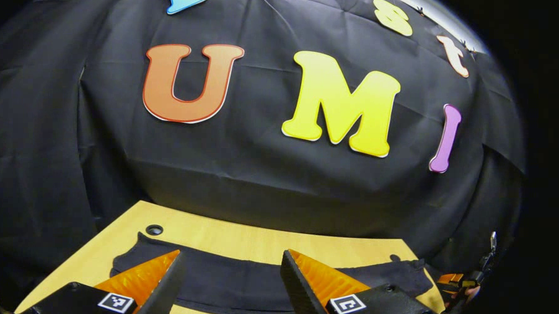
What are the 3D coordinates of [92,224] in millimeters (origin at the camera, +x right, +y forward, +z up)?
(-711, 466, -284)

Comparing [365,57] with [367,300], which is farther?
[365,57]

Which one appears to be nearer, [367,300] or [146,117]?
[367,300]

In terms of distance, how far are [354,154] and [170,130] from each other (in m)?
0.51

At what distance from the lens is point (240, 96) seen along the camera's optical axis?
18.41 inches

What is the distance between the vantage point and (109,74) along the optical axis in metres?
0.39

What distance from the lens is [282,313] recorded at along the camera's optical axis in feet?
0.88

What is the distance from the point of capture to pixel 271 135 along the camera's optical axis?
494 millimetres

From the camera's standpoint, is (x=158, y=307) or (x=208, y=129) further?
(x=208, y=129)

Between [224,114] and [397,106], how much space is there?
486 millimetres

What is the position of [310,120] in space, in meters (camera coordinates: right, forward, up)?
(0.080, 0.487, 0.104)

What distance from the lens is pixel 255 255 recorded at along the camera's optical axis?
0.46 m

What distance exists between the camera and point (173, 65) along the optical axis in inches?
17.17

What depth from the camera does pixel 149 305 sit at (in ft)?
0.17

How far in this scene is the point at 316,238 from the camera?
0.60 meters

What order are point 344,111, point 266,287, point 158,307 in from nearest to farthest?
point 158,307
point 266,287
point 344,111

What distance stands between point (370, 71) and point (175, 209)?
771 millimetres

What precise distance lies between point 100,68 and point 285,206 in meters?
0.77

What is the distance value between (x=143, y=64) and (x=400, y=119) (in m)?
0.77

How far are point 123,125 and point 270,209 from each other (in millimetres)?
534

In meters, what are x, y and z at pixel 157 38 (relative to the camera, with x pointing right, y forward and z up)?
(-0.328, 0.407, 0.423)

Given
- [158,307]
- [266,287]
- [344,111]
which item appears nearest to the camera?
[158,307]

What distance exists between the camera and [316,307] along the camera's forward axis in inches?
2.66
